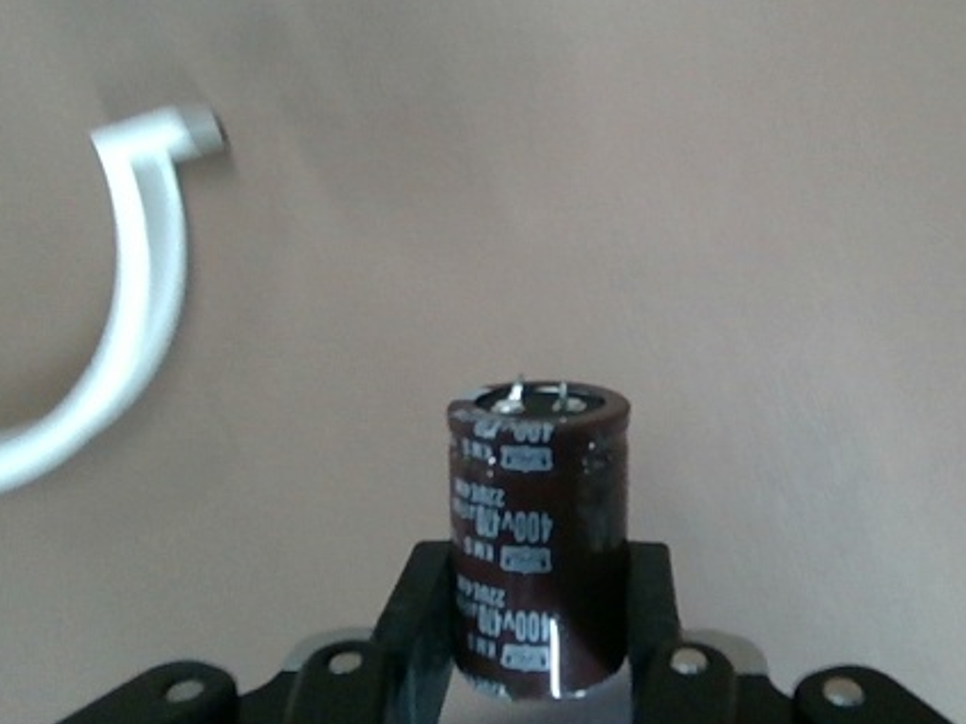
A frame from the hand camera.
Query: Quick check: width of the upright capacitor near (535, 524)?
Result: 2.8 centimeters.
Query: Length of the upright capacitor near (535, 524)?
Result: 5.1 centimeters.
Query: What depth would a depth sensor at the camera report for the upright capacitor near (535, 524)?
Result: 13.5 centimeters.
